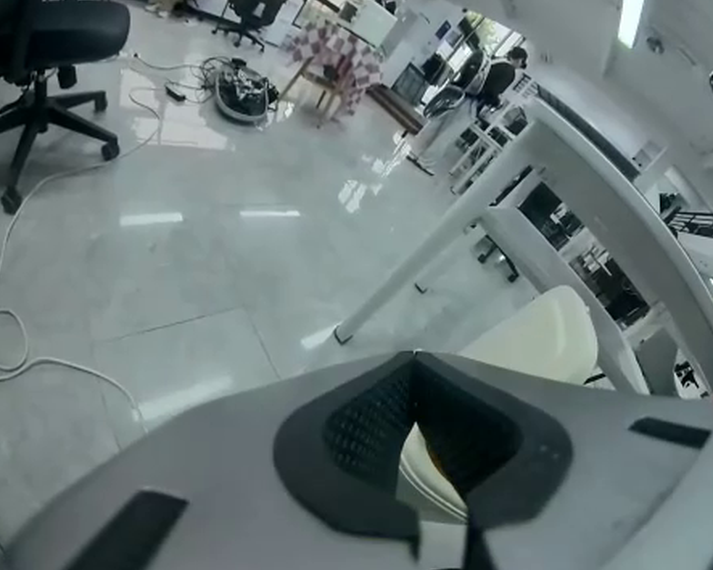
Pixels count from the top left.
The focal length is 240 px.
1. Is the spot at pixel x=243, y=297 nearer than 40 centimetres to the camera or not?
no
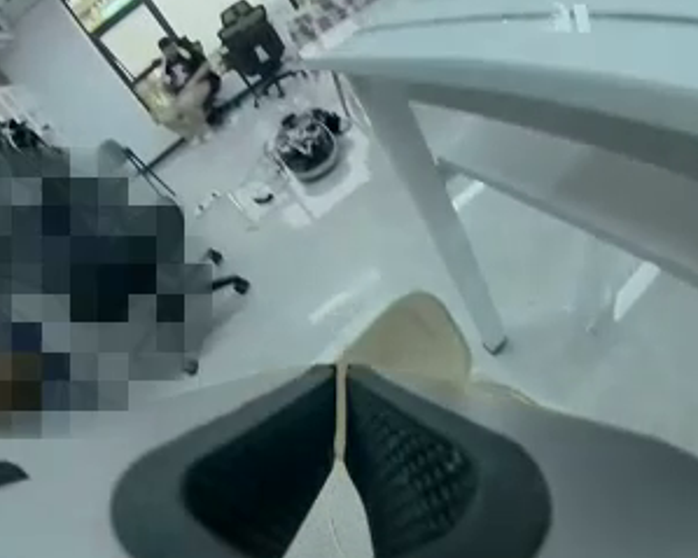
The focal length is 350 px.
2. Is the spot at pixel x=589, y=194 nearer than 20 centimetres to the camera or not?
no
